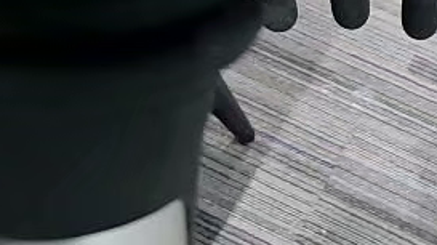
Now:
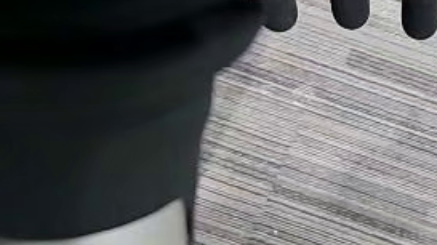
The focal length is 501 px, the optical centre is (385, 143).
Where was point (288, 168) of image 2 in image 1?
[342, 170]
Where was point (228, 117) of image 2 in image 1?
[287, 113]
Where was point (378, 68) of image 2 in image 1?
out of view
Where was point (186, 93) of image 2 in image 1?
on the gripper
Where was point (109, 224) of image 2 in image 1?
on the gripper
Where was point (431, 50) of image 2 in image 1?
out of view
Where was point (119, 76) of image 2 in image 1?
on the gripper
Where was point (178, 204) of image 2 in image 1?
on the gripper
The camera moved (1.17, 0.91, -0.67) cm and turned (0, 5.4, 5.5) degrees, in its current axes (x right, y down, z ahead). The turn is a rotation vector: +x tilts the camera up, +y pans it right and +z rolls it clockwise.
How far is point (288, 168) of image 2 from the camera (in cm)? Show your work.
In image 1: (342, 170)
Lens distortion: small
Corrected for the turn = (342, 170) rotated by (0, -5.4, -5.5) degrees = (297, 177)
Disparity in x = 297 - 288 = 9 px, too small to triangulate
Estimated depth ≈ 61.9 cm
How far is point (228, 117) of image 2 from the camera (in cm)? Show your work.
In image 1: (287, 113)
Lens distortion: small
Corrected for the turn = (287, 113) rotated by (0, -5.4, -5.5) degrees = (234, 124)
Disparity in y = 124 - 117 = 7 px, too small to triangulate
Estimated depth ≈ 63.9 cm
